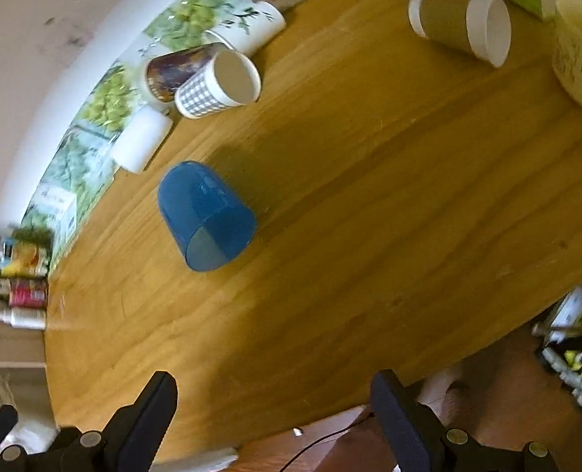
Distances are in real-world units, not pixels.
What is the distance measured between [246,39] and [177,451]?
1.586ft

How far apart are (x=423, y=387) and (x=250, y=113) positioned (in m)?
0.807

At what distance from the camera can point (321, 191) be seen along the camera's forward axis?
25.7cm

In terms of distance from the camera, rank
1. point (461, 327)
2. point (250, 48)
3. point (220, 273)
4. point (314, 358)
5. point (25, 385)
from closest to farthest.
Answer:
1. point (461, 327)
2. point (314, 358)
3. point (220, 273)
4. point (250, 48)
5. point (25, 385)

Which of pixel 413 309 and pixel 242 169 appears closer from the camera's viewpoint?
pixel 413 309

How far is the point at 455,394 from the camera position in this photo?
0.670 m

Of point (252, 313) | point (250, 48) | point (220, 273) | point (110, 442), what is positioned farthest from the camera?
point (250, 48)

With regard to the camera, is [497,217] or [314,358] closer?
[497,217]

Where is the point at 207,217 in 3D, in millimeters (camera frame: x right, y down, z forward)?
(-65, -15, 236)

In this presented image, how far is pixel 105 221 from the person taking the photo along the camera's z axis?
1.441 ft

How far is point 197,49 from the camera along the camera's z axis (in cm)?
33.1

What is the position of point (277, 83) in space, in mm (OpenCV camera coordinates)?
(-13, -177, 324)

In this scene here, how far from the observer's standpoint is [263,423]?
8.77 inches

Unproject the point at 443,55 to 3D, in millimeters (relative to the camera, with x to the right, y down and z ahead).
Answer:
(147, -184, 236)

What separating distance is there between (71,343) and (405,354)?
545mm

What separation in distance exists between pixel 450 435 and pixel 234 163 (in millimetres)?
304

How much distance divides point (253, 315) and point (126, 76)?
453mm

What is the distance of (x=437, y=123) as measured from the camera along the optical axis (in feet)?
0.735

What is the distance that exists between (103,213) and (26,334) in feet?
1.266

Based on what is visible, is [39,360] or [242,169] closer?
[242,169]

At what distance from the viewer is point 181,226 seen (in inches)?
9.73

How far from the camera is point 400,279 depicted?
0.678 ft

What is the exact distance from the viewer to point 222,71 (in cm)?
28.9
